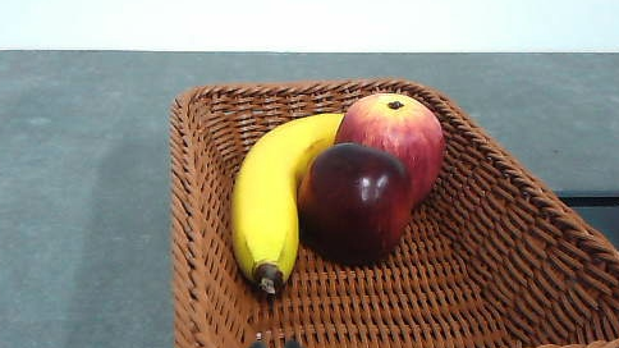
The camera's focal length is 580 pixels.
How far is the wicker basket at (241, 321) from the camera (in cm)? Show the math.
Physical size ≈ 19.0 cm
Edge pixels: (173, 259), (616, 249)
Apparent size = √((616 - 173)² + (259 - 249)²) = 443 px
Distance from the camera = focal length · physical size / apparent size = 580 · 19.0 / 443 = 24.9 cm
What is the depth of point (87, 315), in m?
0.304
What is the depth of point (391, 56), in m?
0.713
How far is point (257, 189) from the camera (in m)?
0.320
